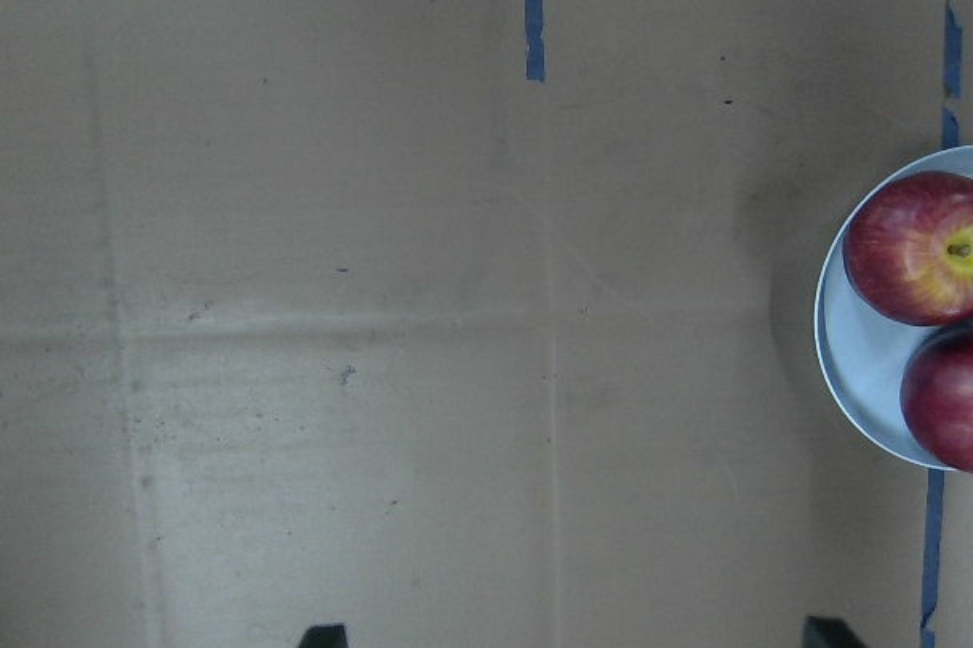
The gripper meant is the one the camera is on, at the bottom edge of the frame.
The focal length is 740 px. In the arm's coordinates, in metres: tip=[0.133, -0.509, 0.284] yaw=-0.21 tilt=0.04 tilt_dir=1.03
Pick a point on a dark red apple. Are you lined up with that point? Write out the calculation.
Dark red apple: pixel (962, 391)
Spot straight below the gripper: (534, 438)
Error right in the image: about 0.220 m
Error up in the image: about 0.028 m
Image right, in the arm's axes = (cos(yaw), sin(yaw)) = (cos(-0.21), sin(-0.21)) = (0.978, -0.208)
Image up, in the arm's axes = (-sin(yaw), cos(yaw)) = (0.208, 0.978)
Move = error right * image right + error up * image up = 0.220 * (0.978, -0.208) + 0.028 * (0.208, 0.978) = (0.221, -0.018) m
Goal = tip + move = (0.133, -0.509) + (0.221, -0.018) = (0.354, -0.527) m
Distance to move = sqrt(0.221^2 + (-0.018)^2) = 0.222 m
Lined up (within 0.02 m)? 0.222 >= 0.02, so no
